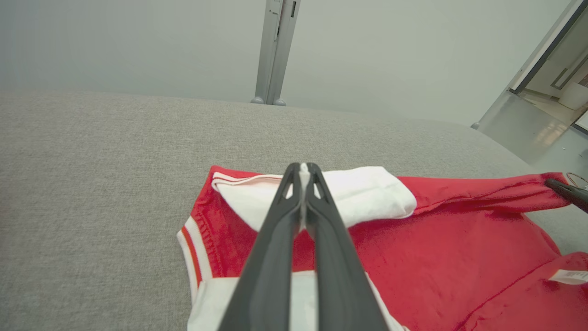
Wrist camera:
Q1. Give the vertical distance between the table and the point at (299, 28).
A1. 6.4 centimeters.

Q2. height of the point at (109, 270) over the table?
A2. 0.0 centimeters.

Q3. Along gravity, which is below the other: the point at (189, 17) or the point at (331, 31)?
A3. The point at (189, 17).

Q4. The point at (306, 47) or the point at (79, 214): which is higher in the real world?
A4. The point at (306, 47).

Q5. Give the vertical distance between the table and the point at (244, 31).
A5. 3.5 centimeters.

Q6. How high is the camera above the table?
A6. 17.2 centimeters.

